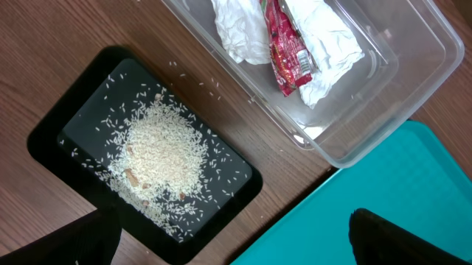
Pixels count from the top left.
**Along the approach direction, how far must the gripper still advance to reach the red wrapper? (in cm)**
25.6 centimetres along the approach axis.

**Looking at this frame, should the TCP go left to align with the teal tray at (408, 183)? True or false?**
false

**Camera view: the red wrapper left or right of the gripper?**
Looks like right.

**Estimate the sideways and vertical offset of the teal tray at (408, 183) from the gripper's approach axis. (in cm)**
Shift 27.8 centimetres to the right and 17.0 centimetres down.

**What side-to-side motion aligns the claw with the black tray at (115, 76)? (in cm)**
16.8 centimetres to the left or so.

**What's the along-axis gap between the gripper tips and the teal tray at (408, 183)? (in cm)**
The teal tray at (408, 183): 23.8 centimetres.

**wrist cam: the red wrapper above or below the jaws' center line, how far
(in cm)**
Around 1.5 centimetres up, I think.

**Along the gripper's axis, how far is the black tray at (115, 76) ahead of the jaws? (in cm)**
That'd be 26.0 centimetres.

